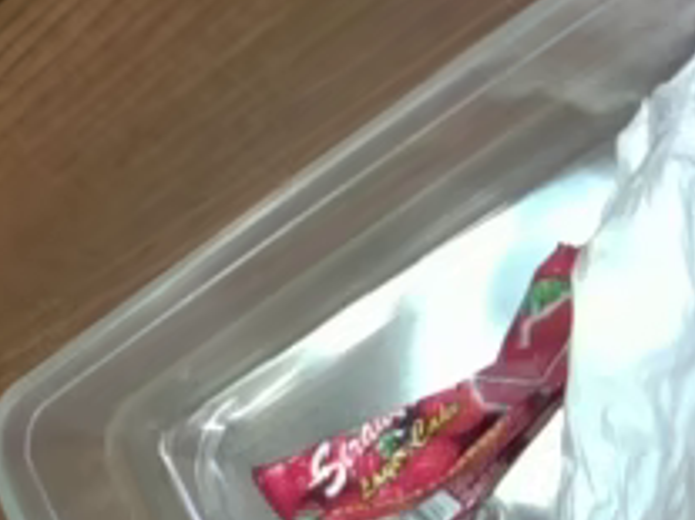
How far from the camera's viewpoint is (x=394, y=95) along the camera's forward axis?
0.399m

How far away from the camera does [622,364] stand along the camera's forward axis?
312 millimetres

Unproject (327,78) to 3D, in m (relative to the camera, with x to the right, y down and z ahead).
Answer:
(-0.009, -0.064, 0.405)

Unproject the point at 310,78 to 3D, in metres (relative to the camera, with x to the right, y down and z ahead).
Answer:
(-0.015, -0.065, 0.406)

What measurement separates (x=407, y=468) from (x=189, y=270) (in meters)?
0.089

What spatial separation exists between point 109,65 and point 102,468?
0.158 metres

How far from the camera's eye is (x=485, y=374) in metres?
0.331

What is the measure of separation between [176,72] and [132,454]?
14.6 cm

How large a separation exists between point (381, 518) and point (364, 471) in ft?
0.066

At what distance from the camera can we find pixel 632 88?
36.7cm

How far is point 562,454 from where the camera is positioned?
0.322 metres

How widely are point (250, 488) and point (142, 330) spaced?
10.6cm

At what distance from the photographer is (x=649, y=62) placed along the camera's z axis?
36.1 cm

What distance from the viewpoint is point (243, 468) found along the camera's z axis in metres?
0.385

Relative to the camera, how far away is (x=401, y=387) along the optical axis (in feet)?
1.245

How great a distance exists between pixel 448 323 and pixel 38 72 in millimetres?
192

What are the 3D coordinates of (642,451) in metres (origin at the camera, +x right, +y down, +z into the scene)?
(0.075, 0.051, 0.310)

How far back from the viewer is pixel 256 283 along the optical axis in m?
0.334
